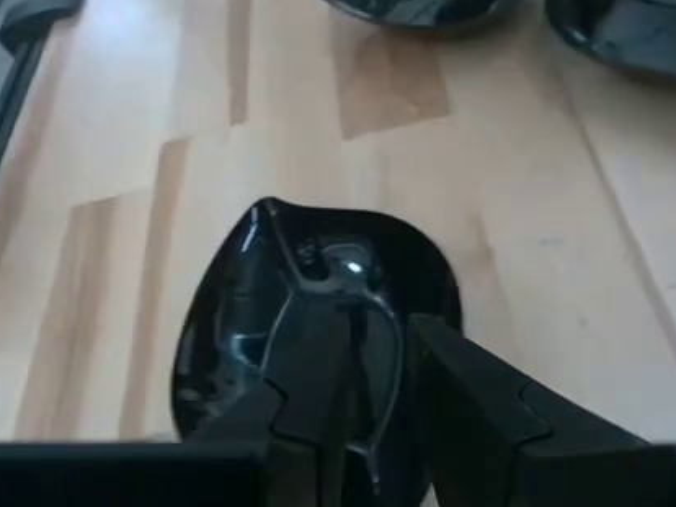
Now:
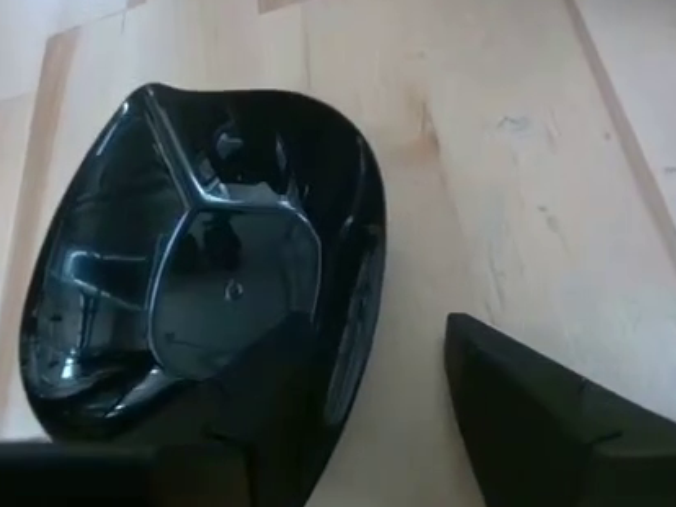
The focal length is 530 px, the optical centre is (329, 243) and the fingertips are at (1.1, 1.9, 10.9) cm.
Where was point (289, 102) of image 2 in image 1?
[380, 221]
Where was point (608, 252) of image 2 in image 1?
[625, 346]
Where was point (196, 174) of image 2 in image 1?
[310, 272]
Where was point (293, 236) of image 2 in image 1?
[385, 322]
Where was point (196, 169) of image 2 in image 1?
[311, 268]
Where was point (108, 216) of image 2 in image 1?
[249, 302]
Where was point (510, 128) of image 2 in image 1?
[549, 245]
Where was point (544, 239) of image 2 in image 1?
[576, 333]
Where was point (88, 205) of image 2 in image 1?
[245, 297]
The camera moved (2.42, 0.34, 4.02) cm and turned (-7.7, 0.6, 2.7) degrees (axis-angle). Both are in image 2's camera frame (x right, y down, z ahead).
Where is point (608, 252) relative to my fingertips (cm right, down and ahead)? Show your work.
Same point in image 1: (625, 346)
Lens distortion: small
With the camera's turn undone = (625, 346) rotated by (7.7, -0.6, -2.7) degrees = (616, 260)
Shift in x = 616 - 608 = 8 px, too small to triangulate
Depth by eye ≈ 11.3 cm
Right of the camera = (x - centre x) * depth / focal length = (608 - 329) * 11.3 / 530 = 5.9 cm
Down from the camera = (y - centre y) * depth / focal length = (252 - 243) * 11.3 / 530 = 0.2 cm
From the fingertips = (right, down, depth) - fingertips = (5.9, 0.2, 11.3) - (1.1, 1.9, 10.9) = (4.8, -1.7, 0.4) cm
Between the fingers? maybe
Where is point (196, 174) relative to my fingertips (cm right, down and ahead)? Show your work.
Same point in image 1: (310, 272)
Lens distortion: small
With the camera's turn undone = (310, 272) rotated by (7.7, -0.6, -2.7) degrees = (304, 202)
Shift in x = 304 - 196 = 108 px
Pixels from centre = 304 - 329 = -25 px
Depth = (focal length * move right - pixels from centre * move ahead) / shift = (530 * 2.42 - (-25) * 4.02) / 108 = (1282.6 - (-100.5)) / 108 = 1383.1 / 108 = 12.8 cm
Right of the camera = (x - centre x) * depth / focal length = (196 - 329) * 12.8 / 530 = -3.2 cm
Down from the camera = (y - centre y) * depth / focal length = (174 - 243) * 12.8 / 530 = -1.7 cm
From the fingertips = (right, down, depth) - fingertips = (-3.2, -1.7, 12.8) - (1.1, 1.9, 10.9) = (-4.3, -3.6, 1.9) cm
Between the fingers? no
